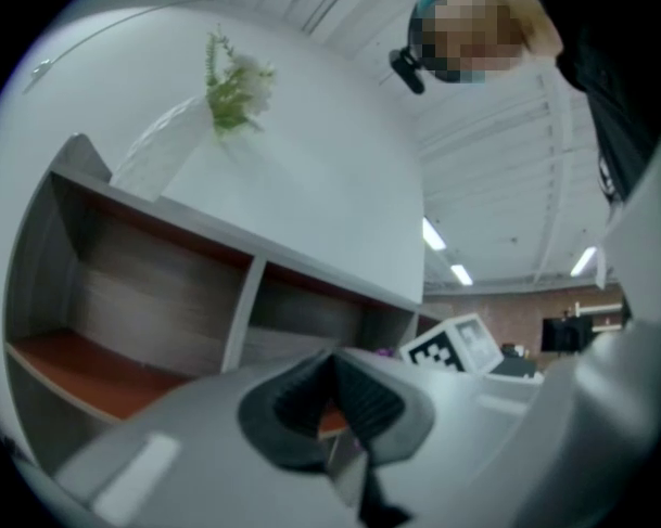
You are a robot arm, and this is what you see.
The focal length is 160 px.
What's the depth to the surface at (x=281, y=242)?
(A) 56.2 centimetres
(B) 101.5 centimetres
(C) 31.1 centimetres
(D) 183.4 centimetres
C
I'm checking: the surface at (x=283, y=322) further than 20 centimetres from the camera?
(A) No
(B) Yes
B
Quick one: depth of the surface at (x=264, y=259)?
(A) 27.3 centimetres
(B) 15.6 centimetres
B
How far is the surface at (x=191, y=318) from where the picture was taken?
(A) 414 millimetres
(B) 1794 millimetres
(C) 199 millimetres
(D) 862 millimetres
C
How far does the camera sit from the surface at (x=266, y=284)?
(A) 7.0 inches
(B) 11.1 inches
B
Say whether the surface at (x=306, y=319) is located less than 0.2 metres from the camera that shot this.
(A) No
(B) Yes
A
